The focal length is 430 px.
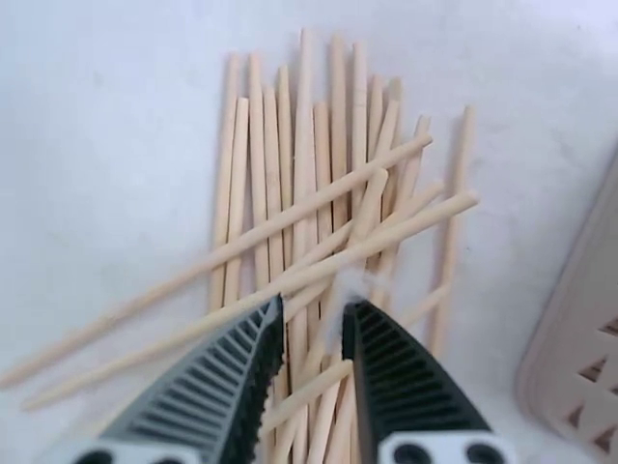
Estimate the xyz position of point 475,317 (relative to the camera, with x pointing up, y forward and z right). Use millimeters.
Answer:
(-32, 168, 64)

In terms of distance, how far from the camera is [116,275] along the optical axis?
174 millimetres

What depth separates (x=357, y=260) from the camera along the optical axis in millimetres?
158

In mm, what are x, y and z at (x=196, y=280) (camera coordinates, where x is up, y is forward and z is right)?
(-19, 173, -45)

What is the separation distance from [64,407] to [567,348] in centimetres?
19.3

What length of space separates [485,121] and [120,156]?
0.143m

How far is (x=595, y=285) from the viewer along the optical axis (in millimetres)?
152

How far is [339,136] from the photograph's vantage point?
0.165 metres

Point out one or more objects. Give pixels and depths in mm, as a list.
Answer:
- chopsticks [300,164]: 164 mm

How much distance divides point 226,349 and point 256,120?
93 mm

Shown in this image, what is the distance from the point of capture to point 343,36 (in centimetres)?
17.0

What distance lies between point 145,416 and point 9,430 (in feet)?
0.446

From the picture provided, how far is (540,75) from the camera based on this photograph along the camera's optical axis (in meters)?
0.167

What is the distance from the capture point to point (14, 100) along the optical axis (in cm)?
17.7

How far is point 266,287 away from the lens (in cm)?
16.3
